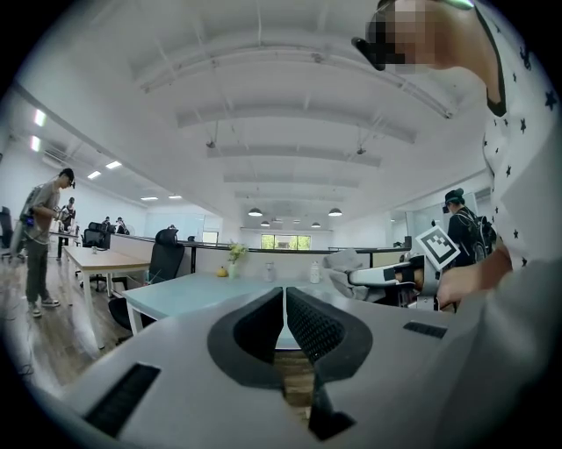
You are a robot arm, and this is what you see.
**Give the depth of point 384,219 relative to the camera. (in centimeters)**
around 390.6 cm

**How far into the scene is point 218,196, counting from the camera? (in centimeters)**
around 453.5 cm

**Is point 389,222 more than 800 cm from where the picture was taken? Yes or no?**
no

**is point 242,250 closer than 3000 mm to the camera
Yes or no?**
yes

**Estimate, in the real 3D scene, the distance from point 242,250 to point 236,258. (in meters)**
around 0.089 m

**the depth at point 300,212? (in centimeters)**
around 625.1 cm

